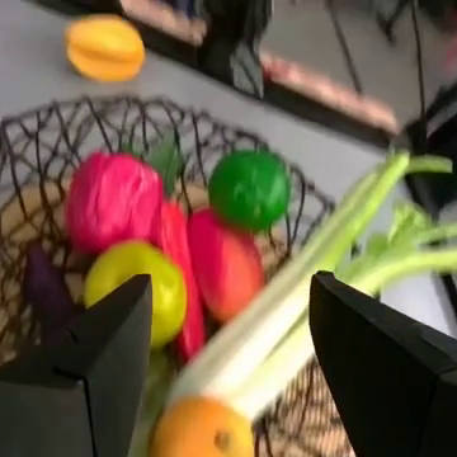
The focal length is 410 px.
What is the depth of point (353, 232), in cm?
31.1
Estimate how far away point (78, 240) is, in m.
0.310
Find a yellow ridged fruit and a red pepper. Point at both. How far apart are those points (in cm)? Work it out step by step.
Yellow ridged fruit: pixel (105, 51), depth ≈ 47.8 cm
Red pepper: pixel (173, 239), depth ≈ 34.3 cm
Offset in the image plane ≈ 23.1 cm
Depth offset = 47.8 − 34.3 = 13.5 cm
Total distance = √(offset in the image plane² + depth offset²) = √(23.1² + 13.5²) = 26.8 cm
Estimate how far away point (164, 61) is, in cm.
58.4
